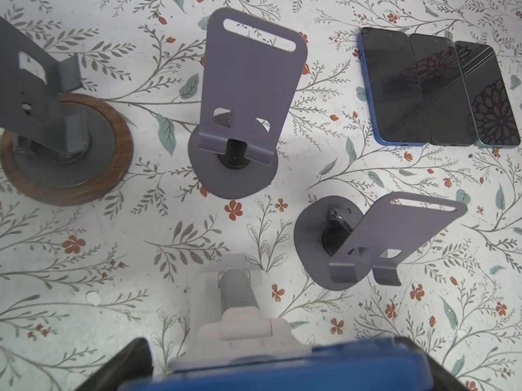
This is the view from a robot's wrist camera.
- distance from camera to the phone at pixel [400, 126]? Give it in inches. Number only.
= 11.6
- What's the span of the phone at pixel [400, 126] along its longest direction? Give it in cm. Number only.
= 14.7
